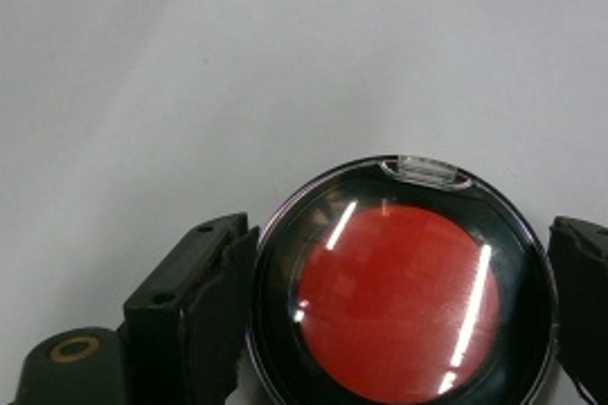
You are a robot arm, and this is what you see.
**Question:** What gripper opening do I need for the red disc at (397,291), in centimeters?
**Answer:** 4.0 centimeters

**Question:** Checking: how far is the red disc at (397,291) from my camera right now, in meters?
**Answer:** 0.097 meters

